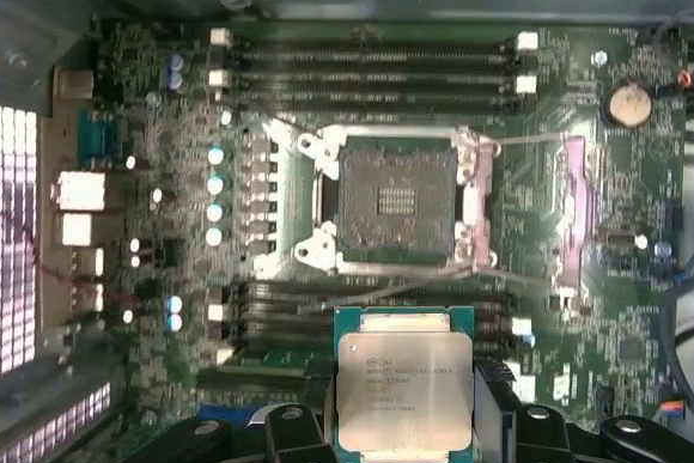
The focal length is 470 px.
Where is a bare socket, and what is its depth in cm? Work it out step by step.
Location: (396, 196)
Edges: (339, 196), (454, 202)
Size in the image = √((454 − 339)² + (202 − 196)²) = 115 px
True size ≈ 5.9 cm
Depth = focal length × true size ÷ size in the image = 470 × 5.9 ÷ 115 = 24.1 cm
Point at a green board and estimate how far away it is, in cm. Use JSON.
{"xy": [152, 142], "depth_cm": 25.0}
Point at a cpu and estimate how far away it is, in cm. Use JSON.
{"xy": [402, 394], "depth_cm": 14.4}
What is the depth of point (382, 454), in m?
0.14
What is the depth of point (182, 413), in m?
0.25
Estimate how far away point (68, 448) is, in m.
0.21
